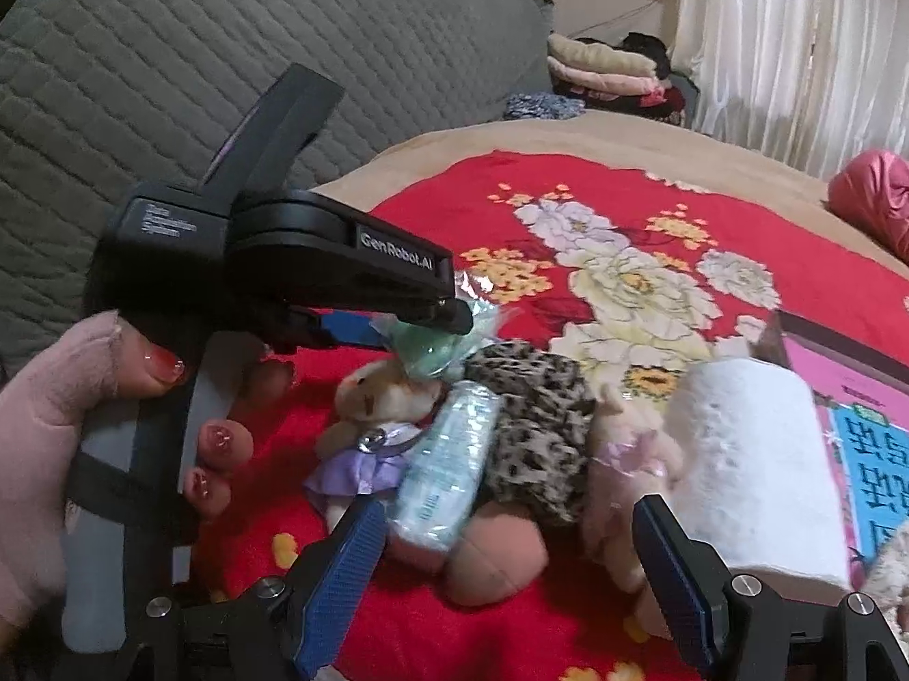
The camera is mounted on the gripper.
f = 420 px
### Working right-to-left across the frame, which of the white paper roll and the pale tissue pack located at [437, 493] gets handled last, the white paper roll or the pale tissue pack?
the pale tissue pack

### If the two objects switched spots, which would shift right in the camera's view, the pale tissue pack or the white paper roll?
the pale tissue pack

